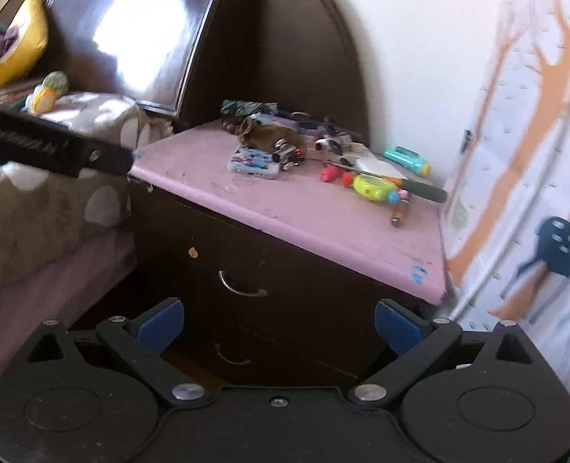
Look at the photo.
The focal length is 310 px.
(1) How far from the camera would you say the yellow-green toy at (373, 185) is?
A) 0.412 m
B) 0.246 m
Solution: A) 0.412 m
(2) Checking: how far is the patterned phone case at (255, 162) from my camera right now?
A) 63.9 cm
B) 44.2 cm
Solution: B) 44.2 cm
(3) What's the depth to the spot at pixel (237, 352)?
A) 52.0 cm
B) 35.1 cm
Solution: A) 52.0 cm
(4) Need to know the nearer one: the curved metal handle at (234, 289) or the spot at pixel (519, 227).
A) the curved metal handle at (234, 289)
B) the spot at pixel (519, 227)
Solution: B) the spot at pixel (519, 227)
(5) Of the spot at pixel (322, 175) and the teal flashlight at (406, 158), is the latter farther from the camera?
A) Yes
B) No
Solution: A) Yes
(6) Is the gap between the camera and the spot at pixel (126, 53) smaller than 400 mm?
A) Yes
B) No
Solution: B) No
